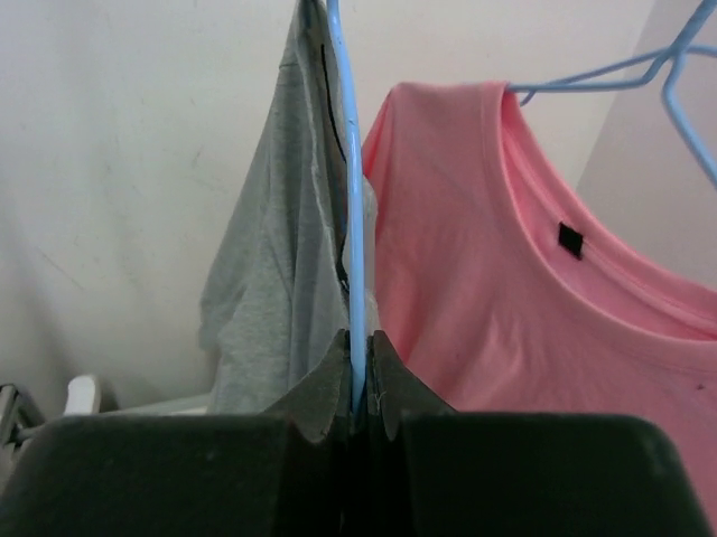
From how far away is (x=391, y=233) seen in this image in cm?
33.2

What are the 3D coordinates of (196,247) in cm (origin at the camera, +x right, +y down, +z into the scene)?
(-19.8, -2.8, 52.0)

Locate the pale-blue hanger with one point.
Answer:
(350, 168)

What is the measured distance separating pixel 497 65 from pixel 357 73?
0.163 m

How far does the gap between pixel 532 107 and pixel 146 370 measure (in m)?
0.623

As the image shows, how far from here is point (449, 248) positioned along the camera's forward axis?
301 mm

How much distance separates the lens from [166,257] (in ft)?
1.700

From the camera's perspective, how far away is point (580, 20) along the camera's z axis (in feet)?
1.589

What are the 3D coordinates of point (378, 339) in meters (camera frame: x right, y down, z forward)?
(0.004, 0.020, 0.133)

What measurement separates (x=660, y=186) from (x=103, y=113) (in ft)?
2.050

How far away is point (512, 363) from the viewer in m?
0.286

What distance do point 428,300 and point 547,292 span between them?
0.091m

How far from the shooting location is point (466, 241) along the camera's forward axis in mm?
289

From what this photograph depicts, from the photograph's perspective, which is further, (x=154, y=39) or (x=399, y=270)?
(x=154, y=39)

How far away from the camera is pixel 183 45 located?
0.392m

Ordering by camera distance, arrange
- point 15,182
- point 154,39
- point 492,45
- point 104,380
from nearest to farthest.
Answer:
point 154,39
point 15,182
point 492,45
point 104,380

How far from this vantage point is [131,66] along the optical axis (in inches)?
15.42

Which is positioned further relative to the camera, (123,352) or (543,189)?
(123,352)
